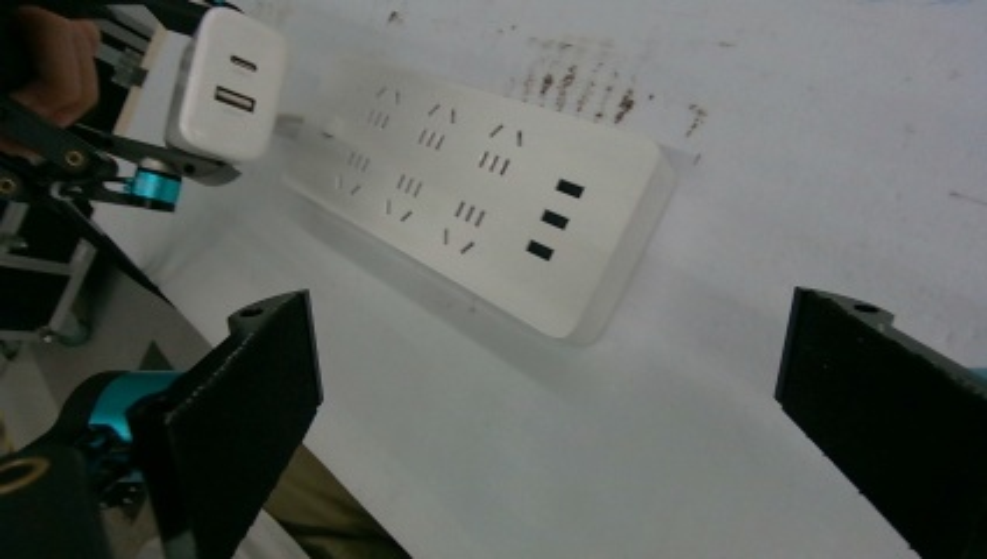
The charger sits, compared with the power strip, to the left in the photo.
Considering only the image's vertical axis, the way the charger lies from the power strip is up.
